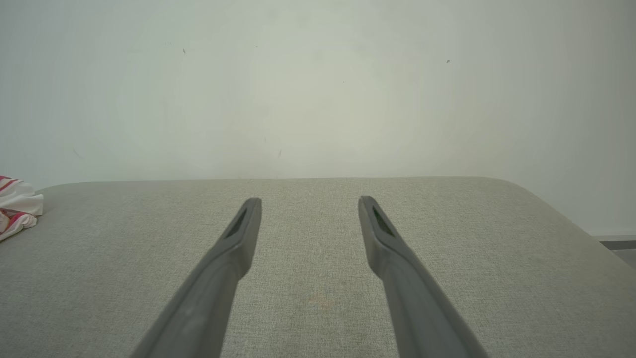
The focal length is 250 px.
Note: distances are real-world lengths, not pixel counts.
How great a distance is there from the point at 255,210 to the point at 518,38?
2.178ft

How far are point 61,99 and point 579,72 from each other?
1.240 meters

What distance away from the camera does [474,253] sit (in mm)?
284

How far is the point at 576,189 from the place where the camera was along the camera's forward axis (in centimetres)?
61.4

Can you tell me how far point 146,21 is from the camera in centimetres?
50.6

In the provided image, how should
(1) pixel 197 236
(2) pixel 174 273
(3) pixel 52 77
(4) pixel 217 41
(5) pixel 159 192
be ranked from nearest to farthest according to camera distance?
(2) pixel 174 273, (1) pixel 197 236, (5) pixel 159 192, (4) pixel 217 41, (3) pixel 52 77

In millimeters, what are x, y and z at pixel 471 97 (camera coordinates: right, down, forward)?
(341, -226, 538)

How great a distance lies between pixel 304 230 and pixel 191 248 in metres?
0.143

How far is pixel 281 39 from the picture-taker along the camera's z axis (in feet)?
1.675

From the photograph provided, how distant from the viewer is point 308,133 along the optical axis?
0.600m

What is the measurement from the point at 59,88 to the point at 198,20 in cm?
42.5

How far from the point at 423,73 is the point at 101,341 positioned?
663 mm

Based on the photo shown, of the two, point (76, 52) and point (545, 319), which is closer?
point (545, 319)

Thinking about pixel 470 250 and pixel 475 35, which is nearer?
pixel 470 250

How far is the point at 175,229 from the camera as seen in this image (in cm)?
33.5

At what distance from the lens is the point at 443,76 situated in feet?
1.714

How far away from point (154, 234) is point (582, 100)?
0.885 meters

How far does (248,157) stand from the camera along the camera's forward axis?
25.16 inches

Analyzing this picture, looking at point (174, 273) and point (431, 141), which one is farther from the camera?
point (431, 141)

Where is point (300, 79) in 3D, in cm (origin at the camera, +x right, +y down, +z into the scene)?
(-4.3, -26.7, 54.4)

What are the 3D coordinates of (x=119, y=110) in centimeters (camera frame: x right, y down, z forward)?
(-50.7, -22.3, 60.0)

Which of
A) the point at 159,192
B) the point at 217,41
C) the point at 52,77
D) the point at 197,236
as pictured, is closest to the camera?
the point at 197,236

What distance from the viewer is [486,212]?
0.361 m
